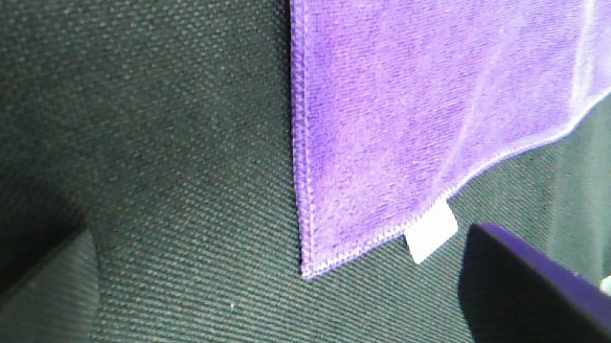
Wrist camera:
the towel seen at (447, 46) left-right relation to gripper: Right
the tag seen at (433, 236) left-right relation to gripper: Right
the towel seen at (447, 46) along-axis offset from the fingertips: 7.3 cm
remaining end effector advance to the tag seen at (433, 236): 7.0 cm
